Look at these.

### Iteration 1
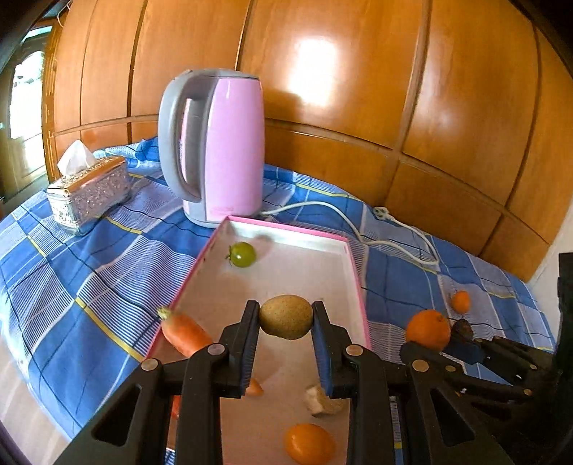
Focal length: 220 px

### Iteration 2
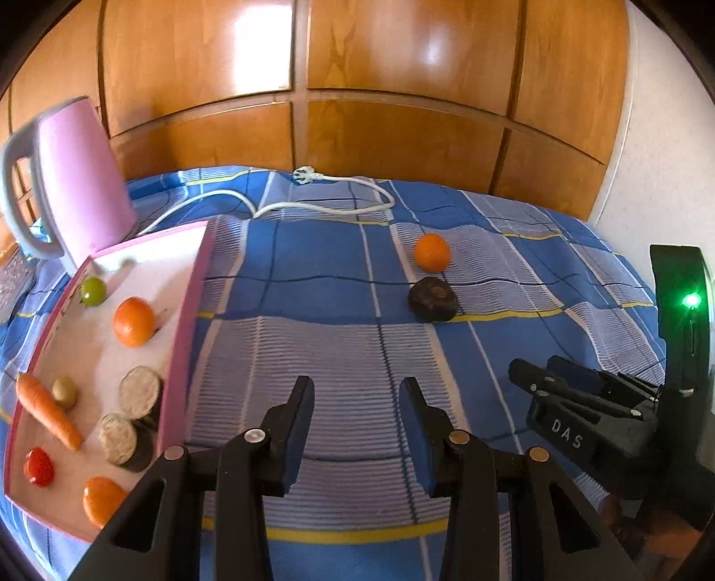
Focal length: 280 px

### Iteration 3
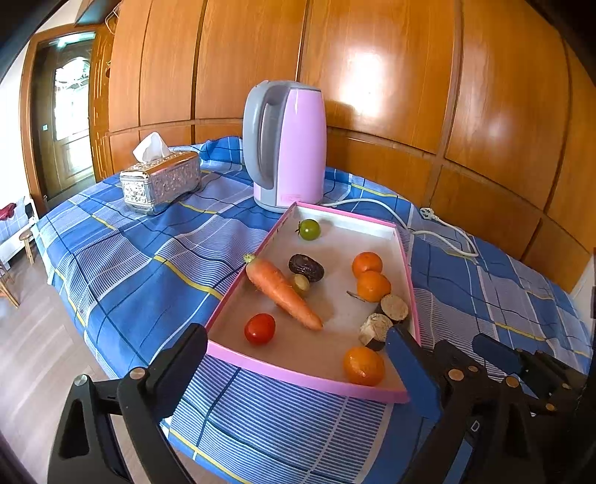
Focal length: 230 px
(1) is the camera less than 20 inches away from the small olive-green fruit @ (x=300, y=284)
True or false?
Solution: true
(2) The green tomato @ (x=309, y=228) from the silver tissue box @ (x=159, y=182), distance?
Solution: That's roughly 12.1 inches.
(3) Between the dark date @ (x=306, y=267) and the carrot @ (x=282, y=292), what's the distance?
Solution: Roughly 1.8 inches.
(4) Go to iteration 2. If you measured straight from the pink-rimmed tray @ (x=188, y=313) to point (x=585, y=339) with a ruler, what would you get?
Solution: I'd say 13.7 inches.
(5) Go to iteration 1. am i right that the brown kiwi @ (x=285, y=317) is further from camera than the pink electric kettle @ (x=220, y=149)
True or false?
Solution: false
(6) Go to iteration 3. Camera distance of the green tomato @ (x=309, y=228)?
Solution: The green tomato @ (x=309, y=228) sits about 12.9 inches away.
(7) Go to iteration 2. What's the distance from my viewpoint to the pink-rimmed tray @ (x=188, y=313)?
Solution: I'd say 6.8 inches.
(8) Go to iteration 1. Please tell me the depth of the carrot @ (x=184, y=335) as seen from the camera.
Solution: Maybe 5.7 inches.
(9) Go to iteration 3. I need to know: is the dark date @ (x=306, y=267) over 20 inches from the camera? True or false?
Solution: false
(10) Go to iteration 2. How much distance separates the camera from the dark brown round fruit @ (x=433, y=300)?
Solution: Approximately 8.2 inches.
